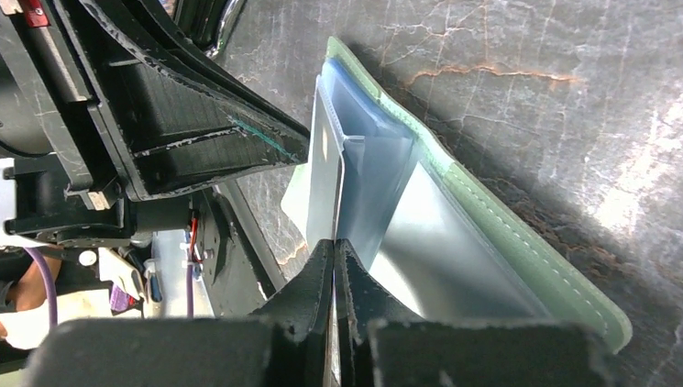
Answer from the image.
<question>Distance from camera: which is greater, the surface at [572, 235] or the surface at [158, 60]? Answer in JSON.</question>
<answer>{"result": "surface at [158, 60]"}</answer>
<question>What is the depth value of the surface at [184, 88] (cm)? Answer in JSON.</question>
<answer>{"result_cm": 17.2}</answer>
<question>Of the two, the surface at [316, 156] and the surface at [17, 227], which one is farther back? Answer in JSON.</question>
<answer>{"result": "surface at [17, 227]"}</answer>
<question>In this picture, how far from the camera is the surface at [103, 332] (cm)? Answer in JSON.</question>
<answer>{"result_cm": 3.3}</answer>
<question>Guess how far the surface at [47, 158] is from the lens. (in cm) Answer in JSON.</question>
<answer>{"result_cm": 32.6}</answer>
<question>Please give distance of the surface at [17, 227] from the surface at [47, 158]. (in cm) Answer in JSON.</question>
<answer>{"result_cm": 6.0}</answer>
